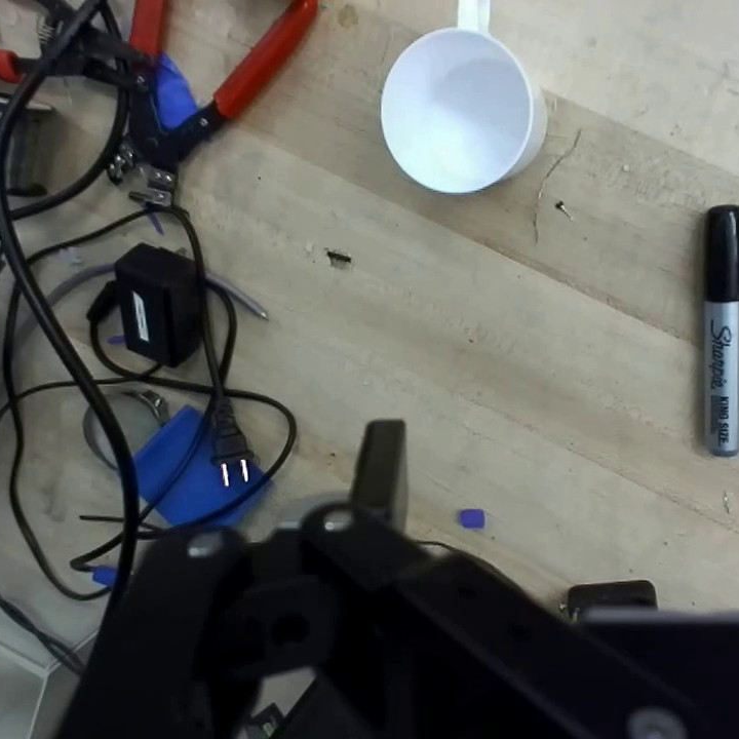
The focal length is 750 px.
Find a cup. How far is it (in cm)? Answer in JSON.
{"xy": [459, 113], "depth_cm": 35.3}
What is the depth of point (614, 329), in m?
0.436
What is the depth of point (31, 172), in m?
0.486
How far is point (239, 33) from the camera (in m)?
0.447
